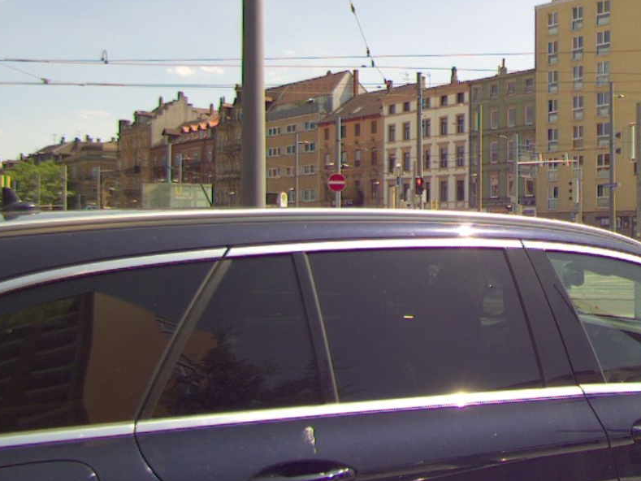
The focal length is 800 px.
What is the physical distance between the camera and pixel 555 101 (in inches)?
2888

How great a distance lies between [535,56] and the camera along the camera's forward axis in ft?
246

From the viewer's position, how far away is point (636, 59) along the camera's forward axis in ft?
216

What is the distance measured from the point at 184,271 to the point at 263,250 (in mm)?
188

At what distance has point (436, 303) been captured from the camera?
3.03 metres

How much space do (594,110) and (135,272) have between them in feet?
241

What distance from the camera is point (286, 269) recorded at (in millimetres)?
2048

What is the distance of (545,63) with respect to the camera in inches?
2925

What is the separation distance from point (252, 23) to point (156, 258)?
7.97m

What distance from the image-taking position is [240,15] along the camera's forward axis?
943 cm

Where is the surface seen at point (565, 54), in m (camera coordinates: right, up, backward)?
(22.91, 16.87, -72.24)

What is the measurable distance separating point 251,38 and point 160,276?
25.3ft

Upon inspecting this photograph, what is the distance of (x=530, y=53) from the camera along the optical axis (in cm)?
7567

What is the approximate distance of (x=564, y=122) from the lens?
72.4 metres

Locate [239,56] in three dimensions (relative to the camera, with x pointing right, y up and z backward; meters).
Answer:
(-0.88, 2.02, -9.46)

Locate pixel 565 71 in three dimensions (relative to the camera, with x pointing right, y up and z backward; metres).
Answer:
(22.95, 15.23, -72.22)

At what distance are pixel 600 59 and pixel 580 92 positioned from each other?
340 centimetres
